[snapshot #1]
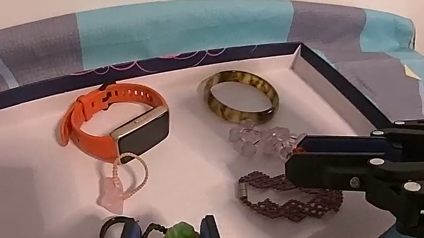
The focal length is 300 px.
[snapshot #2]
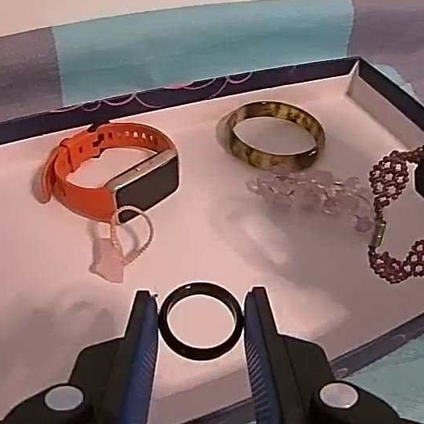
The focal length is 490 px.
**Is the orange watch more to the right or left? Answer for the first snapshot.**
left

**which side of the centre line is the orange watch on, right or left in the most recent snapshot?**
left

